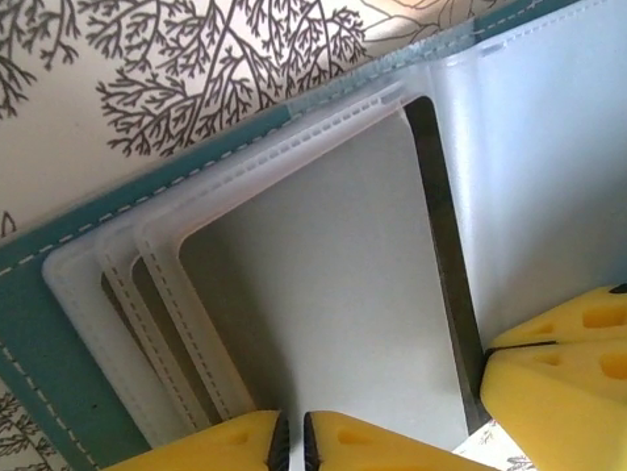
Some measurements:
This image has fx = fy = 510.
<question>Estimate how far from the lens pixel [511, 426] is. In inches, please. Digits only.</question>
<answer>4.7</answer>
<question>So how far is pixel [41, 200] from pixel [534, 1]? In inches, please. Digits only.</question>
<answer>4.3</answer>
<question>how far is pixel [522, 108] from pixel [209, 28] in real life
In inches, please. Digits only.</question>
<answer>2.9</answer>
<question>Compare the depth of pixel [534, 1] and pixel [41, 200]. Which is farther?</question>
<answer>pixel [534, 1]</answer>
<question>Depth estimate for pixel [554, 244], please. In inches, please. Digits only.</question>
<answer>5.3</answer>
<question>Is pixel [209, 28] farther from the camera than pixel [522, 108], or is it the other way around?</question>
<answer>pixel [522, 108]</answer>
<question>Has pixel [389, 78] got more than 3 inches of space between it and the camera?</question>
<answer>yes</answer>
